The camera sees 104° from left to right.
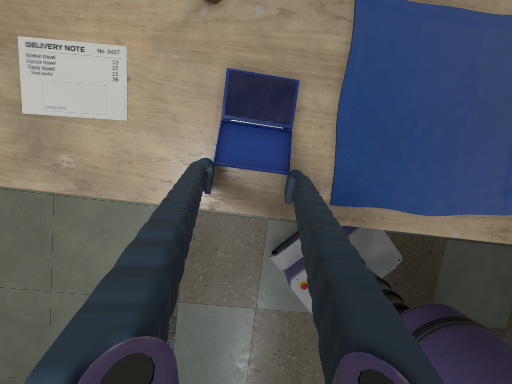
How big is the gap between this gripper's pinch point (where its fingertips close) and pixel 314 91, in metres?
0.17

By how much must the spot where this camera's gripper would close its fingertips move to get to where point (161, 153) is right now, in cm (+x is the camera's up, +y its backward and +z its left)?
(4.2, -0.8, 13.7)

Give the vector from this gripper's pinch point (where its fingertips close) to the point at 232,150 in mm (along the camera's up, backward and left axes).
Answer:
(44, 6, 26)

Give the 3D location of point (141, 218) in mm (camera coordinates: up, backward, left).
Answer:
(-157, -1191, 680)

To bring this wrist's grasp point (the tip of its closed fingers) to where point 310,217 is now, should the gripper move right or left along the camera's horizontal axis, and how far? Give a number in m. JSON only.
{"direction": "right", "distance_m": 0.050}

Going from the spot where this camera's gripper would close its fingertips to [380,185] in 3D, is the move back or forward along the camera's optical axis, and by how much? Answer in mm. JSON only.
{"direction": "forward", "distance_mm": 28}

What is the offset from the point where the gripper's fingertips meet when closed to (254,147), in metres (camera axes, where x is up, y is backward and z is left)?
(0.049, 0.001, -0.007)

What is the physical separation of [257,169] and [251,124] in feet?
0.24

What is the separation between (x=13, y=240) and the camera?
1.17 meters

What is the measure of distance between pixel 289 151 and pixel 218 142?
0.348ft

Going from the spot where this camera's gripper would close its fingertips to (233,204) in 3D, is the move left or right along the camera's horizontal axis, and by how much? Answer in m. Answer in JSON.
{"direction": "left", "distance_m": 0.027}

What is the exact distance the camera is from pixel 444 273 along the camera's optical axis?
1.34 metres

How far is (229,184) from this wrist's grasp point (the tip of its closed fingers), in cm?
3.9

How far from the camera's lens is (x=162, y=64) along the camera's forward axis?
0.30 metres

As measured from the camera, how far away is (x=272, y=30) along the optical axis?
0.30 metres

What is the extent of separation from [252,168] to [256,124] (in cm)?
7.2

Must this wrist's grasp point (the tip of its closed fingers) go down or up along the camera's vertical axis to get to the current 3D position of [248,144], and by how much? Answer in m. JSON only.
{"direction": "up", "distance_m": 0.054}

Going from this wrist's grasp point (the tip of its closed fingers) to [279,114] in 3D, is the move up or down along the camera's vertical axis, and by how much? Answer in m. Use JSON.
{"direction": "up", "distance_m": 0.099}

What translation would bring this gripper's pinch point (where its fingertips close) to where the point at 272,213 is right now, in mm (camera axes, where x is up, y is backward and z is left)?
(-53, -27, -36)

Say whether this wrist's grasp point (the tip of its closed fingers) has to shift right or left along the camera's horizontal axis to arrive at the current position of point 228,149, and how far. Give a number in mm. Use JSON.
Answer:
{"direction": "left", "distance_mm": 32}
